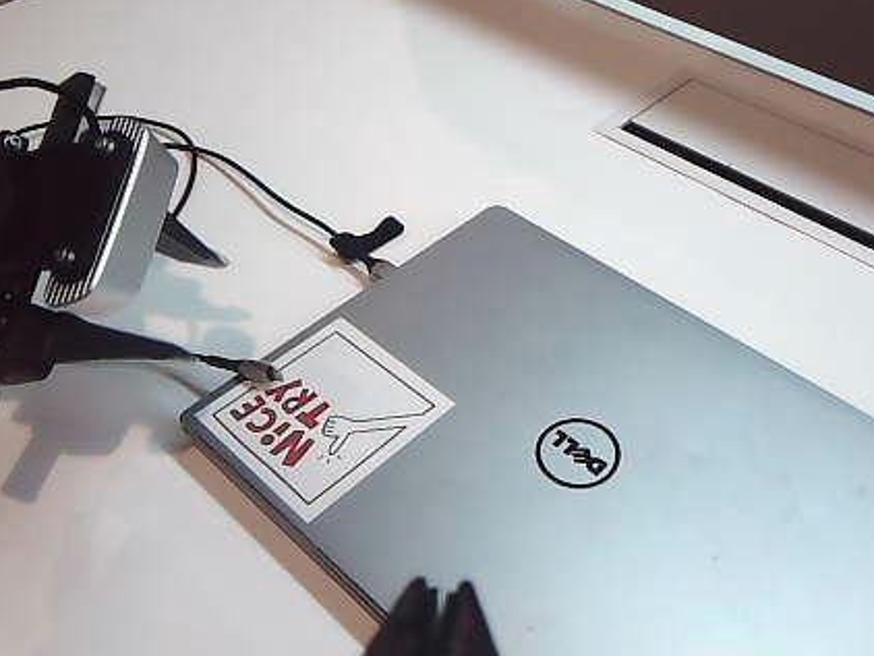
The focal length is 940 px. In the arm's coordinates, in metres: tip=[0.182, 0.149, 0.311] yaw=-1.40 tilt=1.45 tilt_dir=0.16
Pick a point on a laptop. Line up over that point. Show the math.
Laptop: pixel (647, 487)
Going straight down, the gripper lands: below the image
Offset right in the image: about 0.070 m
Offset up in the image: about 0.222 m
Image right, in the arm's axes = (cos(yaw), sin(yaw)) = (cos(-1.40), sin(-1.40)) = (0.170, -0.985)
Image up, in the arm's axes = (-sin(yaw), cos(yaw)) = (0.985, 0.170)
Move = offset right * image right + offset up * image up = 0.070 * (0.170, -0.985) + 0.222 * (0.985, 0.170) = (0.231, -0.031) m
Goal = tip + move = (0.182, 0.149) + (0.231, -0.031) = (0.413, 0.118) m
Distance to move = sqrt(0.231^2 + (-0.031)^2) = 0.233 m
Lined up to begin with (within 0.02 m)? 0.233 >= 0.02, so no
